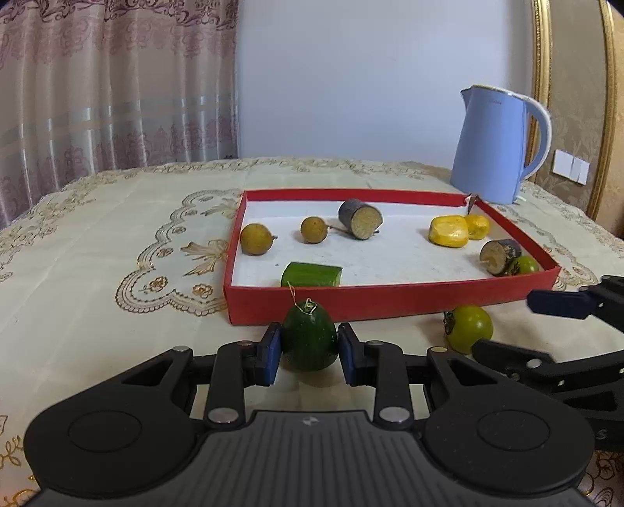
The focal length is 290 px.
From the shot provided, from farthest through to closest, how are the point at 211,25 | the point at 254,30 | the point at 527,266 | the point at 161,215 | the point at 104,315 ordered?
the point at 254,30, the point at 211,25, the point at 161,215, the point at 527,266, the point at 104,315

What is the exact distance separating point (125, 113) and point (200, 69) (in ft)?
1.397

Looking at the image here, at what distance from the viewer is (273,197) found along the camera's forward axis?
0.341 meters

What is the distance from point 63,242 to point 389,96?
118.5cm

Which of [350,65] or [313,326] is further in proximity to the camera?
[350,65]

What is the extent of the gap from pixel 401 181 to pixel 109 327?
0.521 meters

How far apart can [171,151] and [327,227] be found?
91.4cm

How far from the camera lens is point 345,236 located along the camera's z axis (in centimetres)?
31.1

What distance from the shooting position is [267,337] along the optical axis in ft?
0.406

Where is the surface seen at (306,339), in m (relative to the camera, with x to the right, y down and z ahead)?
(-0.002, 0.037, 0.131)

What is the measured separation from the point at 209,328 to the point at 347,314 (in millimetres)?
96

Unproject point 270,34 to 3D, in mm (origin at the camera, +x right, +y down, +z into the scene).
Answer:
(-176, -996, 1006)

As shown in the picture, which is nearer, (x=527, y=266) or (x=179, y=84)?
(x=527, y=266)

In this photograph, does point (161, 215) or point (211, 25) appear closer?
point (161, 215)

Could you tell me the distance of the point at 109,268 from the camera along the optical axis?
0.244m

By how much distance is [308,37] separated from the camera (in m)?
0.983

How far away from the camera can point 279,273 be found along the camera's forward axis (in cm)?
25.0

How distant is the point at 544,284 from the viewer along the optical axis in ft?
0.719

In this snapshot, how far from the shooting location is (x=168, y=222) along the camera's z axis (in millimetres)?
337

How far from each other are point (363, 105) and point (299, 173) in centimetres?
77.9

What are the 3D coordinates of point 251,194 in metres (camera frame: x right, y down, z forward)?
(-0.069, -0.076, 0.335)

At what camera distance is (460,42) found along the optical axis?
771 millimetres

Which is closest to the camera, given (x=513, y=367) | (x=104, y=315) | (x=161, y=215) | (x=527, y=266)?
(x=513, y=367)
